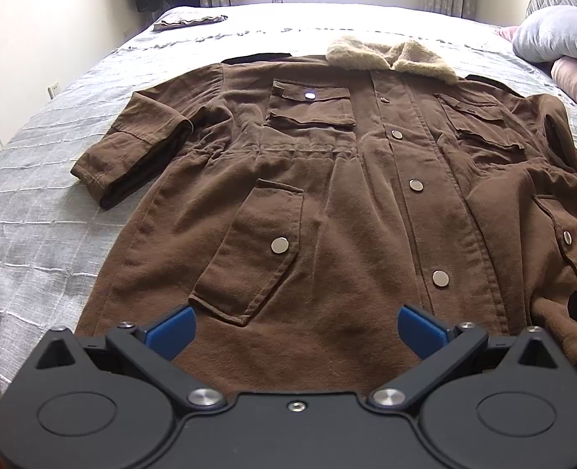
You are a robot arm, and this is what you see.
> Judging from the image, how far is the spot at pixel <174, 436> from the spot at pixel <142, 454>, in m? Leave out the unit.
0.008
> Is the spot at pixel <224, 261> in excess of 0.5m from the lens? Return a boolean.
false
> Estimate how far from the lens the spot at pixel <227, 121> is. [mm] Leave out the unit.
392
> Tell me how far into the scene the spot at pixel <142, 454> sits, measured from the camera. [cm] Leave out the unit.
4.1
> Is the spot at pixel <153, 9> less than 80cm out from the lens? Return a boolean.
false
